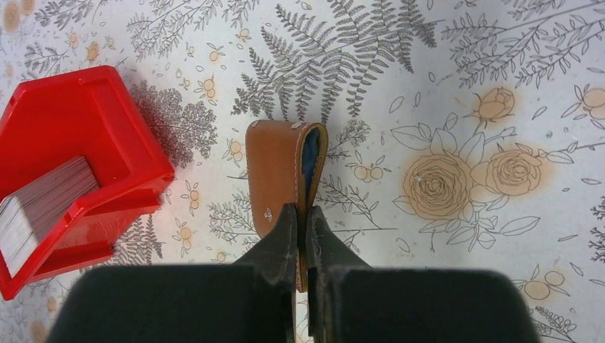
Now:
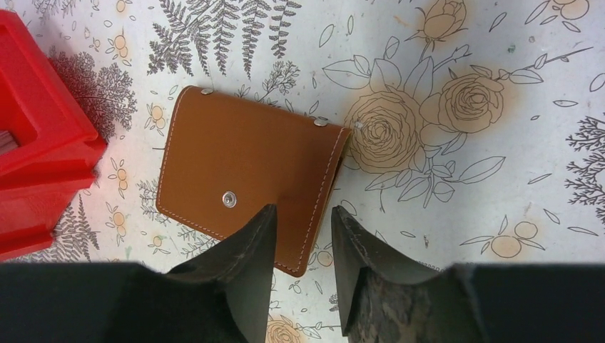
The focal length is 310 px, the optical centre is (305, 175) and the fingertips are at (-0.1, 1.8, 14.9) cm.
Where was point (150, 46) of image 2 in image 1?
[237, 92]
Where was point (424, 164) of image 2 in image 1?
[471, 216]
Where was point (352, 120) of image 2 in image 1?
[412, 174]
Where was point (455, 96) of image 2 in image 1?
[501, 165]
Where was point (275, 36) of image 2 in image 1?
[351, 99]
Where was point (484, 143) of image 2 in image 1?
[522, 205]
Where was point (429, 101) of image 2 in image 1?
[479, 166]
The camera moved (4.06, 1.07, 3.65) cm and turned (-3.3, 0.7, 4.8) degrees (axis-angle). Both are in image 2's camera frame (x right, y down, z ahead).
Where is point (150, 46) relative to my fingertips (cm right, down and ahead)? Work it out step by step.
Match in image 1: (237, 92)
Lens distortion: small
Corrected for the turn = (237, 92) rotated by (3.3, -0.7, -4.8) degrees = (224, 79)
Disparity in x = 224 - 150 = 74 px
Pixels from centre = 224 - 305 = -81 px
Depth = (focal length * move right - pixels from centre * move ahead) / disparity = (310 * 4.06 - (-81) * 3.65) / 74 = (1258.6 - (-295.65)) / 74 = 1554.25 / 74 = 21.0 cm
Right of the camera: about -10.6 cm
Down from the camera: about -8.8 cm
Offset = (right, down, depth) - fingertips = (-10.6, -8.8, 21.0) - (-0.1, 1.8, 14.9) = (-10.5, -10.6, 6.1) cm
Would closing now pinch that exact spot? no
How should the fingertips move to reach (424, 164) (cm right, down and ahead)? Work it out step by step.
Match in image 1: (471, 216)
Lens distortion: small
Corrected for the turn = (471, 216) rotated by (3.3, -0.7, -4.8) degrees = (467, 184)
Disparity in x = 467 - 424 = 43 px
Pixels from centre = 467 - 305 = 162 px
Depth = (focal length * move right - pixels from centre * move ahead) / disparity = (310 * 4.06 - 162 * 3.65) / 43 = (1258.6 - 591.3) / 43 = 667.3 / 43 = 15.5 cm
Right of the camera = (x - centre x) * depth / focal length = (424 - 305) * 15.5 / 310 = 6.0 cm
Down from the camera = (y - centre y) * depth / focal length = (164 - 175) * 15.5 / 310 = -0.6 cm
Offset = (right, down, depth) - fingertips = (6.0, -0.6, 15.5) - (-0.1, 1.8, 14.9) = (6.1, -2.4, 0.6) cm
Would closing now pinch that exact spot? no
